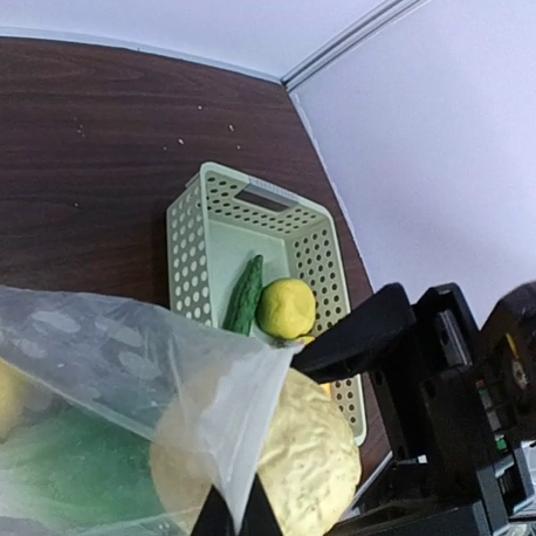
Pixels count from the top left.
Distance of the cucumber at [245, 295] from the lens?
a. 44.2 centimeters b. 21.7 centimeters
a
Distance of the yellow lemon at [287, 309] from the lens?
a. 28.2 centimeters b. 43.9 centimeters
b
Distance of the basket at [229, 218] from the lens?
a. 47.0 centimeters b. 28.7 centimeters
a
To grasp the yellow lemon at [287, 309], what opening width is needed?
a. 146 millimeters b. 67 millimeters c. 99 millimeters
b
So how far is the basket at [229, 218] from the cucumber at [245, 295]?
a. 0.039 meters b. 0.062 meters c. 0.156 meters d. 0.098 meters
d
